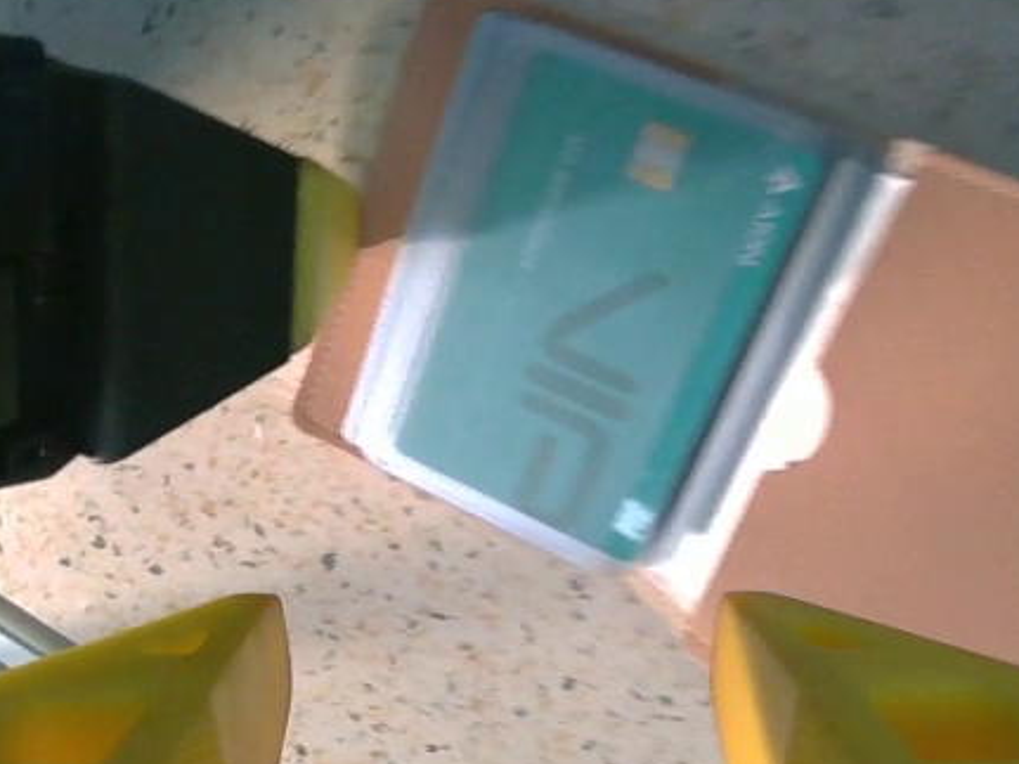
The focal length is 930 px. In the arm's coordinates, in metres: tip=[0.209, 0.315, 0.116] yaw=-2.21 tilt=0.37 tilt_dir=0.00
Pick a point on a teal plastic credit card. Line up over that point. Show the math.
Teal plastic credit card: at (615, 204)
Where the gripper would land: (603, 400)
Gap right in the picture ≈ 0.002 m
Gap up in the picture ≈ 0.038 m
Picture right, in the arm's axes = (cos(yaw), sin(yaw)) = (cos(-2.21), sin(-2.21)) = (-0.597, -0.803)
Picture up, in the arm's axes = (-sin(yaw), cos(yaw)) = (0.803, -0.597)
Move = gap right · picture right + gap up · picture up = 0.002 · (-0.597, -0.803) + 0.038 · (0.803, -0.597) = (0.029, -0.024) m
Target = tip + move = (0.209, 0.315) + (0.029, -0.024) = (0.238, 0.291) m
Length of the move = √(0.029² + (-0.024)²) = 0.038 m
Already lined up (within 0.02 m)? 0.038 ≥ 0.02, so no
